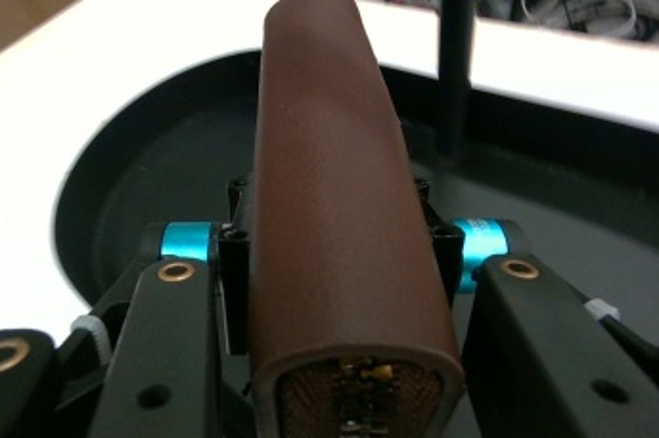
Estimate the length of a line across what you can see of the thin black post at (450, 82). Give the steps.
Physical span: about 1.1 cm
Edge pixels: (439, 82), (469, 83)
Span in the image = sqrt((469 - 439)^2 + (83 - 82)^2) = 30 px
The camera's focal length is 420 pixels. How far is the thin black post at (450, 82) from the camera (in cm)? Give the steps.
Depth = focal length * physical span / span in the image = 420 * 1.1 / 30 = 15.4 cm
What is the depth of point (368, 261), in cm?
6.2
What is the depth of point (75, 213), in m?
0.191
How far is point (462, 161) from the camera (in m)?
0.175
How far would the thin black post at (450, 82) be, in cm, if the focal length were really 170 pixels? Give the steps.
Depth = focal length * physical span / span in the image = 170 * 1.1 / 30 = 6.2 cm
